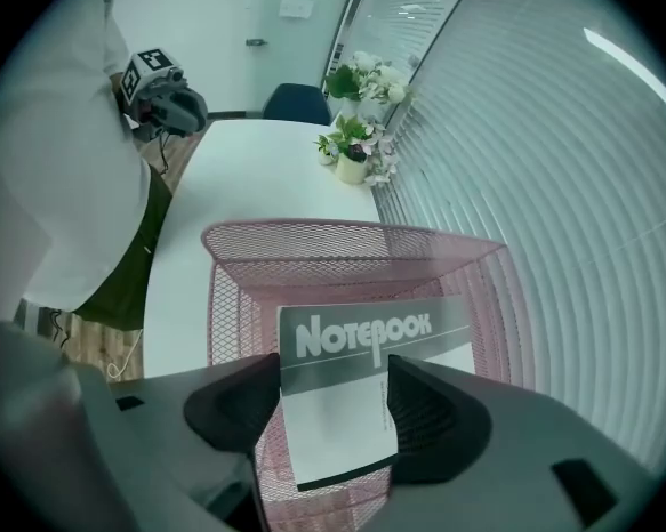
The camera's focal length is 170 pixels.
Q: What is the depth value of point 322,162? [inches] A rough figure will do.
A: roughly 20 inches
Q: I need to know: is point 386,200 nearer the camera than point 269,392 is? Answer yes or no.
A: no
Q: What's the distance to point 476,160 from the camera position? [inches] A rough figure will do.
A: roughly 8 inches
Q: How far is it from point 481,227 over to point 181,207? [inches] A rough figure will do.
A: roughly 26 inches
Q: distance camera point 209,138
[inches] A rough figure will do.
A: roughly 19 inches
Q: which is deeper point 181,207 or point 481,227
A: point 181,207
